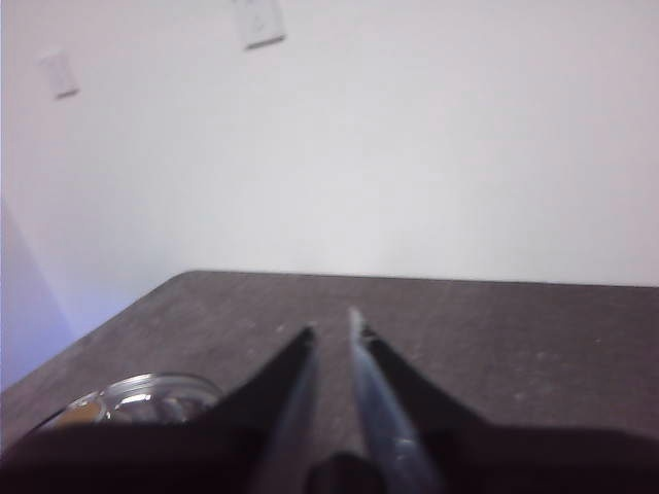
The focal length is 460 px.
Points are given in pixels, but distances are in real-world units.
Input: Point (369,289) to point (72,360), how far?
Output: About 558 mm.
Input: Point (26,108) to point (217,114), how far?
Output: About 516 mm.
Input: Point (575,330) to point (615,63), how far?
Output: About 359 mm.
